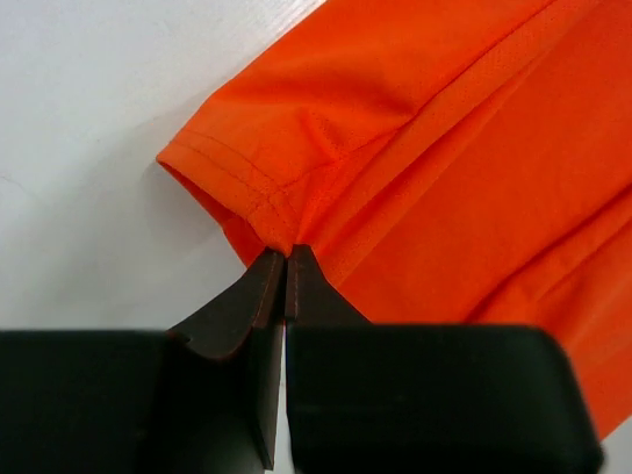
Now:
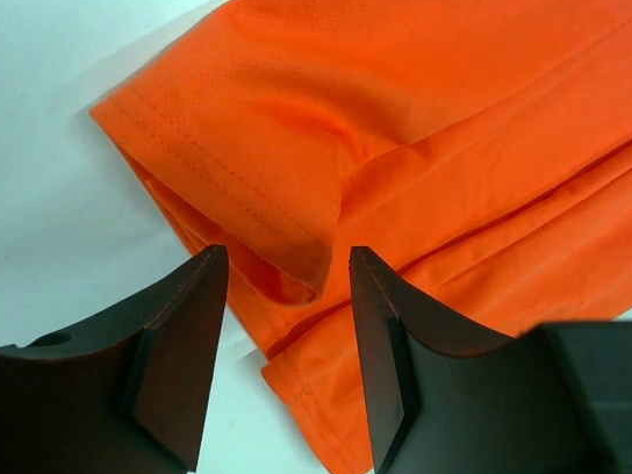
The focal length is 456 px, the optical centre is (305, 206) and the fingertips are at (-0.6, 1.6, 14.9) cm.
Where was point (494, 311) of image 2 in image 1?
[602, 321]
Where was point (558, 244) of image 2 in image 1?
out of view
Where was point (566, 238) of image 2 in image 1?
out of view
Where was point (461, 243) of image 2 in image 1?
[547, 255]
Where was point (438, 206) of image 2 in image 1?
[512, 224]
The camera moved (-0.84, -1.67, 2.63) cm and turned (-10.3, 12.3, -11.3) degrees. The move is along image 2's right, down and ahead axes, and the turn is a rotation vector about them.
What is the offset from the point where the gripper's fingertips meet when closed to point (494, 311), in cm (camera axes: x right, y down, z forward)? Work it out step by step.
Match in image 1: (602, 321)
Lens distortion: small
Without the rotation = (602, 321) rotated by (10.3, -12.3, 11.3) degrees = (455, 269)
Parallax in y = 269 - 311 = -42 px
Pixels from centre = 269 - 206 = 63 px
Depth = (focal length · move down - pixels from centre · move ahead) / parallax = (456 · (-1.67) - 63 · 2.63) / (-42) = (-761.52 - 165.69) / (-42) = -927.21 / (-42) = 22.1 cm
Right of the camera ≈ 9.3 cm
Down from the camera ≈ 5.2 cm
From the fingertips = (right, down, depth) - fingertips = (9.3, 5.2, 22.1) - (-0.6, 1.6, 14.9) = (9.9, 3.6, 7.2) cm
Would the fingertips close on that exact spot? no
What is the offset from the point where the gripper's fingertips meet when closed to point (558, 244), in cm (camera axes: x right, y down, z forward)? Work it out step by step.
Match in image 1: out of view, so can't triangulate
Estimated depth ≈ 21.6 cm
Right of the camera = (x - centre x) · depth / focal length = (558 - 305) · 21.6 / 456 = 12.0 cm
Down from the camera = (y - centre y) · depth / focal length = (244 - 206) · 21.6 / 456 = 1.8 cm
From the fingertips = (right, down, depth) - fingertips = (12.0, 1.8, 21.6) - (-0.6, 1.6, 14.9) = (12.6, 0.2, 6.7) cm
Would the fingertips close on that exact spot? no
